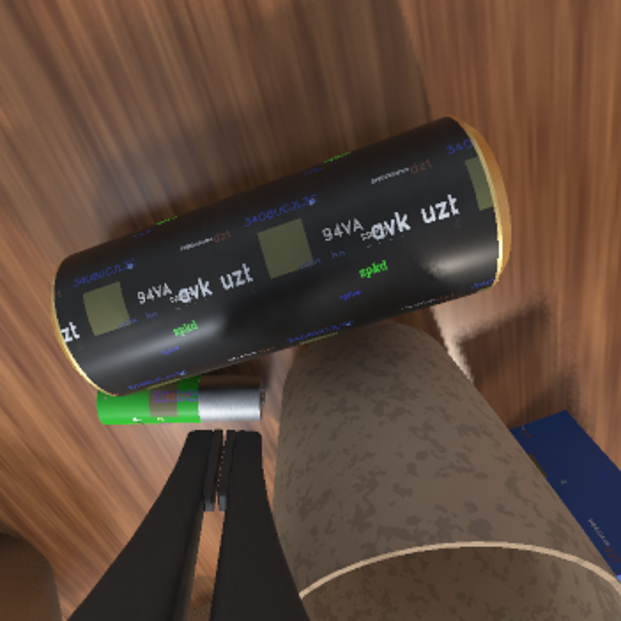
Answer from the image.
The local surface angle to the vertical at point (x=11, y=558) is 33 degrees.
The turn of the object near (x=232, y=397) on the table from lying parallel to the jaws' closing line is 3 degrees.
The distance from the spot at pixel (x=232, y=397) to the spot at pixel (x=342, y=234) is 9 cm.
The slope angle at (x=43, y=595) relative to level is 58 degrees.
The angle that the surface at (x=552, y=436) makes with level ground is 90 degrees.
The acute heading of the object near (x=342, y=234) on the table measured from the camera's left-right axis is 17 degrees.
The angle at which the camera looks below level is 64 degrees.
